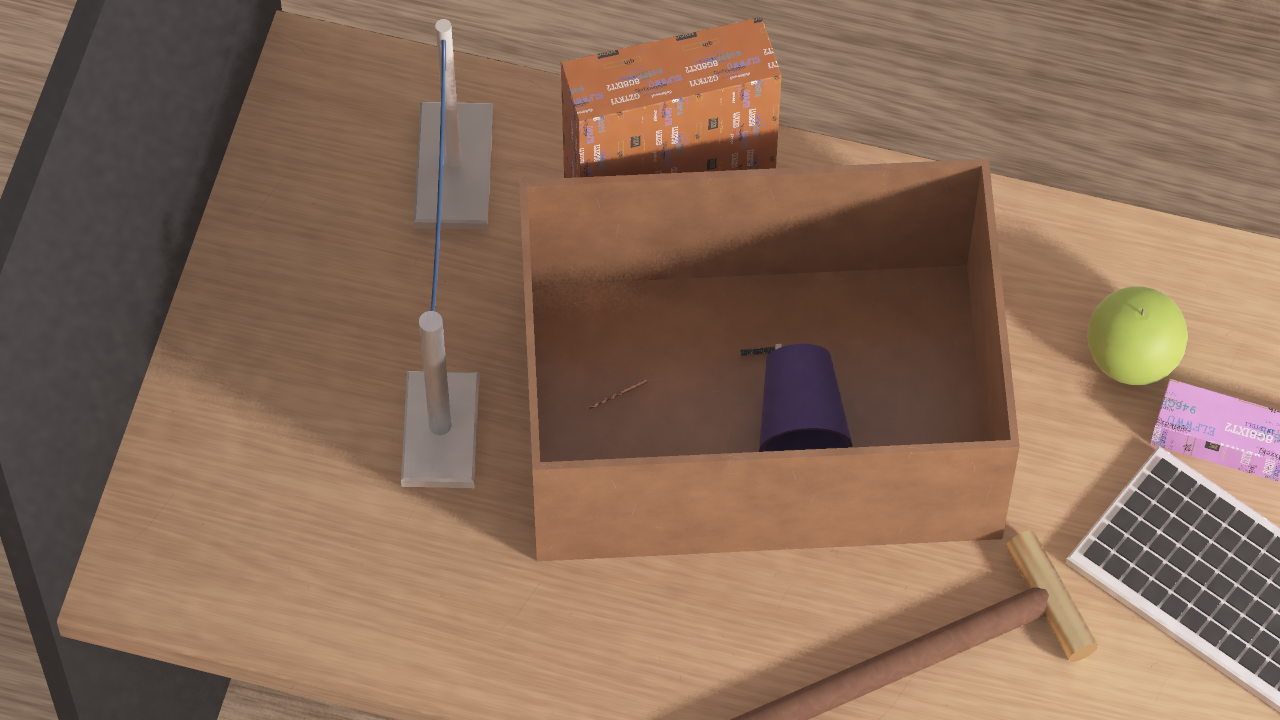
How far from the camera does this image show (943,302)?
11.459 feet

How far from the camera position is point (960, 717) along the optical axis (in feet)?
10.902

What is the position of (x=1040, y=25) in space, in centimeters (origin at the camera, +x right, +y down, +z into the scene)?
(43.0, -35.9, 446.6)

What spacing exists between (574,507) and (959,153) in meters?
1.209

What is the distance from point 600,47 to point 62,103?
148.4 cm

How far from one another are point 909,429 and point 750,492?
205mm

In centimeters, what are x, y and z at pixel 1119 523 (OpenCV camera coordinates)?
(39.0, 13.3, 338.3)

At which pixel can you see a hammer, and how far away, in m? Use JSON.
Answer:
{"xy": [951, 639], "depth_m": 3.327}

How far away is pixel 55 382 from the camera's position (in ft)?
10.437

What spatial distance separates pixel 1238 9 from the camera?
4.476 metres

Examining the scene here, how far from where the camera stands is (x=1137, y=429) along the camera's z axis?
3442 mm

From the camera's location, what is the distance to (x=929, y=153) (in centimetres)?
439.3

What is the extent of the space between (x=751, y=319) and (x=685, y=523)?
229 millimetres

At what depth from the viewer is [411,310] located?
3492mm

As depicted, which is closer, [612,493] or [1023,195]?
[612,493]

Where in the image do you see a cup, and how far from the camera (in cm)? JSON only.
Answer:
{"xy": [802, 401], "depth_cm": 336.8}

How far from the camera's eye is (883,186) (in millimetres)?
3382

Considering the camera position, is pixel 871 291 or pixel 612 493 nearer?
pixel 612 493
